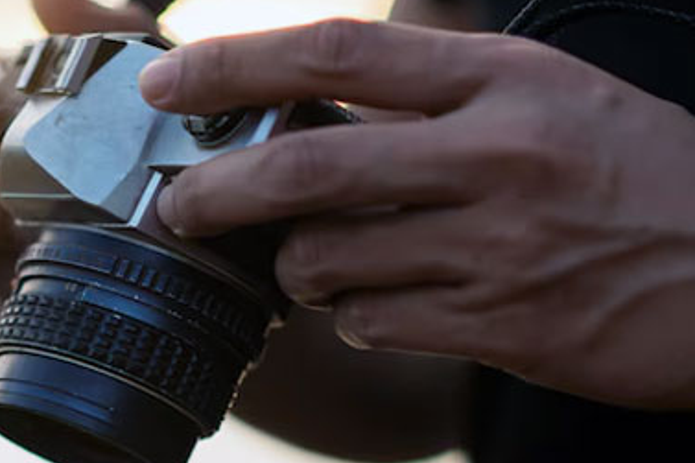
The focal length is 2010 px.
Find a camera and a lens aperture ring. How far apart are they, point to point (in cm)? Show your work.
Camera: at (115, 266), depth ≈ 50.3 cm
Lens aperture ring: at (124, 351), depth ≈ 49.9 cm
Difference in the image plane ≈ 2.1 cm
Depth difference = 50.3 − 49.9 = 0.4 cm
Straight-line distance = √(difference in the image plane² + depth difference²) = √(2.1² + 0.4²) = 2.1 cm
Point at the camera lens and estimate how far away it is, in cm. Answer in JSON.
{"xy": [118, 355], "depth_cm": 49.9}
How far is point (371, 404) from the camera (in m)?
0.64
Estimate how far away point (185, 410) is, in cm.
50.1
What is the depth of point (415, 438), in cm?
64.9
